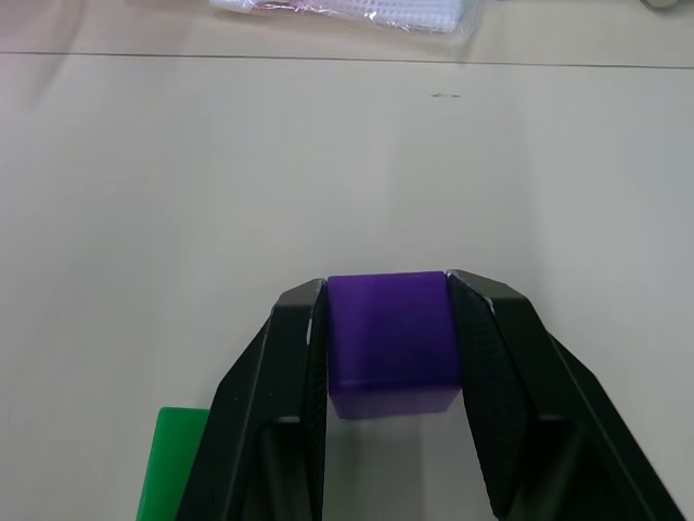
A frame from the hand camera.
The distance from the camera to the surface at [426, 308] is 9.2 cm.
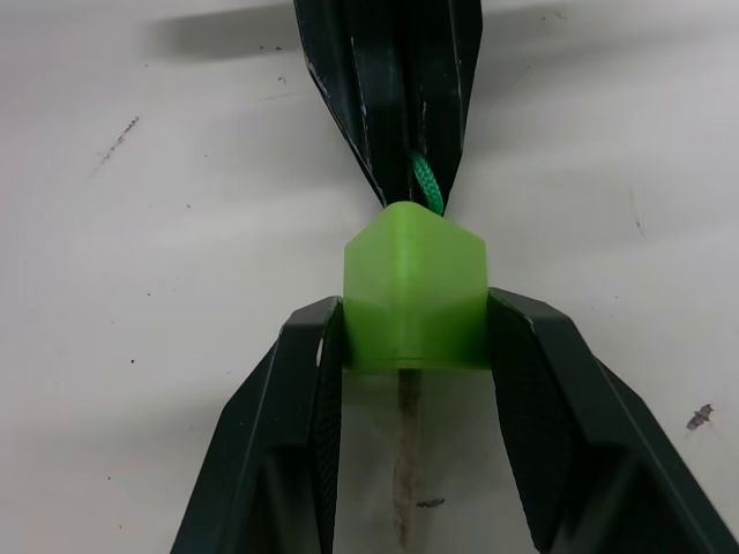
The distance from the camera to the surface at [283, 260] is 10.5 cm.
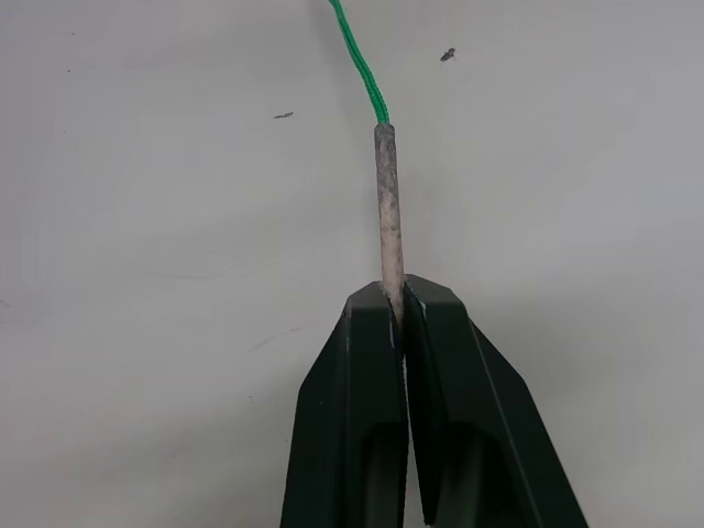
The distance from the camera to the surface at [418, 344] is 7.4 cm.
